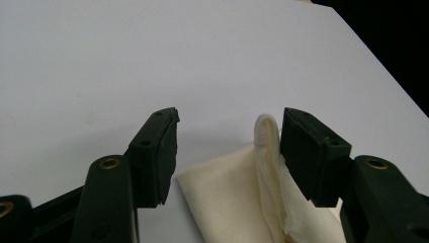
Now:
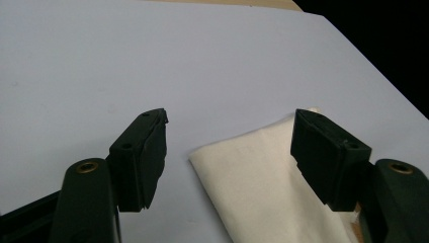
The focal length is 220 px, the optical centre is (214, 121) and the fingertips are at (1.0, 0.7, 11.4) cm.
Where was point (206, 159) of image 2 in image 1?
[195, 181]
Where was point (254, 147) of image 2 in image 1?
[245, 163]
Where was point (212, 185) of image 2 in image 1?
[201, 212]
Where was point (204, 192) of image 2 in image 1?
[192, 220]
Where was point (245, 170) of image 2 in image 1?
[236, 192]
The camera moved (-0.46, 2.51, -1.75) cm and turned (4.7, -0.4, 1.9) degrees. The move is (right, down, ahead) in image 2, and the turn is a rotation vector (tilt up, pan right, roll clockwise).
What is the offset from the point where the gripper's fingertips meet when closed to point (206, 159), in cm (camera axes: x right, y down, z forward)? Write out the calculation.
Match in image 1: (195, 181)
Lens distortion: small
With the camera's turn undone = (195, 181) rotated by (-4.7, 0.4, -1.9) degrees = (198, 201)
Parallax in y = 201 − 159 = 42 px
Pixels from centre = 201 − 121 = 80 px
Depth = (focal length × move down − pixels from centre × move ahead) / parallax = (220 × 2.51 − 80 × (-1.75)) / 42 = (552.2 − (-140)) / 42 = 692.2 / 42 = 16.5 cm
Right of the camera = (x − centre x) × depth / focal length = (206 − 214) × 16.5 / 220 = -0.6 cm
Down from the camera = (y − centre y) × depth / focal length = (159 − 121) × 16.5 / 220 = 2.9 cm
From the fingertips = (right, down, depth) − fingertips = (-0.6, 2.9, 16.5) − (1.0, 0.7, 11.4) = (-1.6, 2.2, 5.1) cm
Between the fingers? no
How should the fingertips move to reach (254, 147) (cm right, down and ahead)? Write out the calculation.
Match in image 1: (245, 163)
Lens distortion: small
With the camera's turn undone = (245, 163) rotated by (-4.7, 0.4, -1.9) degrees = (249, 181)
Parallax in y = 181 − 147 = 34 px
Pixels from centre = 181 − 121 = 60 px
Depth = (focal length × move down − pixels from centre × move ahead) / parallax = (220 × 2.51 − 60 × (-1.75)) / 34 = (552.2 − (-105)) / 34 = 657.2 / 34 = 19.3 cm
Right of the camera = (x − centre x) × depth / focal length = (254 − 214) × 19.3 / 220 = 3.5 cm
Down from the camera = (y − centre y) × depth / focal length = (147 − 121) × 19.3 / 220 = 2.3 cm
From the fingertips = (right, down, depth) − fingertips = (3.5, 2.3, 19.3) − (1.0, 0.7, 11.4) = (2.5, 1.6, 7.9) cm
Between the fingers? no
